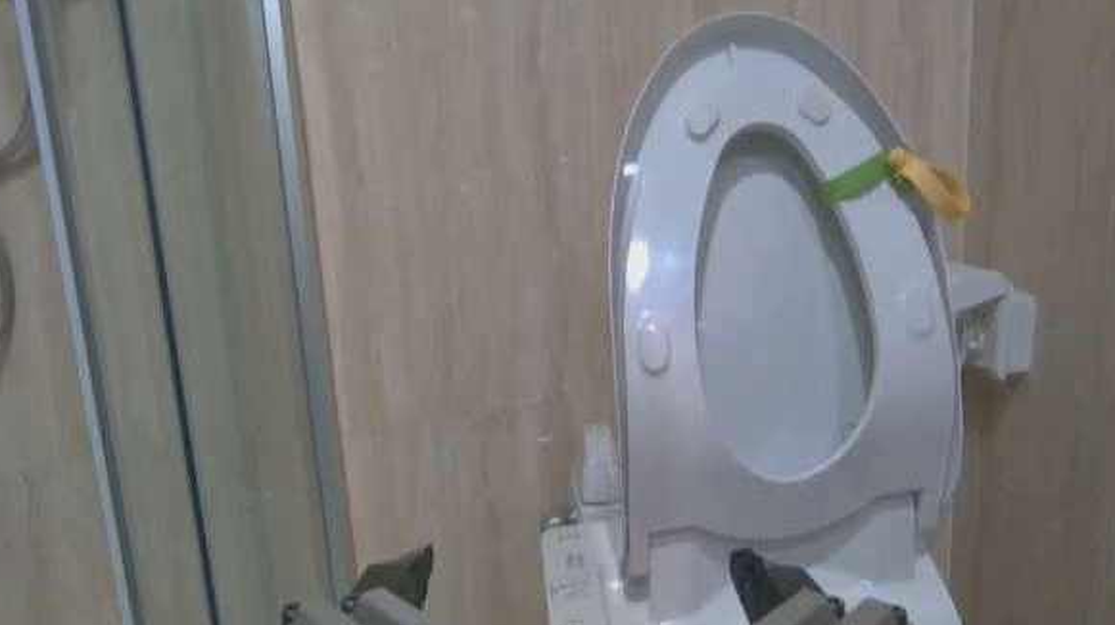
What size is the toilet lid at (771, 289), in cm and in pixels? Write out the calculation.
Real size ~ 37.1 cm
Edges: (612, 299), (943, 279)
Size in the image = sqrt((943 - 612)**2 + (299 - 279)**2) = 332 px
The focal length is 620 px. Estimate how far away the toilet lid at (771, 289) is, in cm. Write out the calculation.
Distance from the camera = focal length * real size / size in the image = 620 * 37.1 / 332 = 69.3 cm
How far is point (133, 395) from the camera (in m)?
0.850
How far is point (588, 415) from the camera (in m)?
1.048
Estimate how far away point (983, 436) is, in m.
1.068
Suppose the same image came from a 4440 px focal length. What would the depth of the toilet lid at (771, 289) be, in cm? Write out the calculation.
Distance from the camera = focal length * real size / size in the image = 4440 * 37.1 / 332 = 496.2 cm
